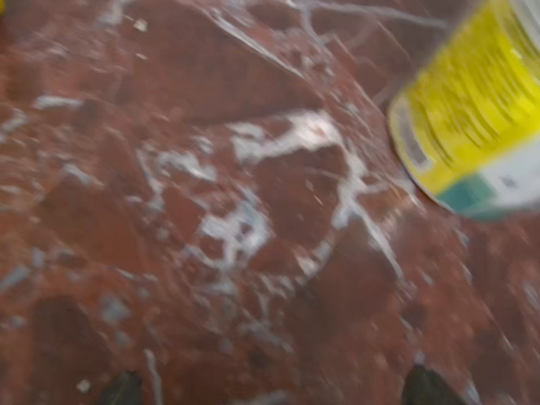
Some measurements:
Input: The jar seen at (x=536, y=79) is less than 20 centimetres from camera, true? True or false?
Output: True.
Input: How big is the depth gap between the spot at pixel (x=454, y=292) and the spot at pixel (x=92, y=294)? Say it as you would aloud.
Output: Four centimetres.
Input: What is the distance between the camera and the spot at pixel (x=309, y=219)? Say it as you would aloud.
Output: Fifteen centimetres.
Input: Depth to the spot at pixel (x=215, y=291), please. Say it as you would aloud.
Output: Thirteen centimetres.
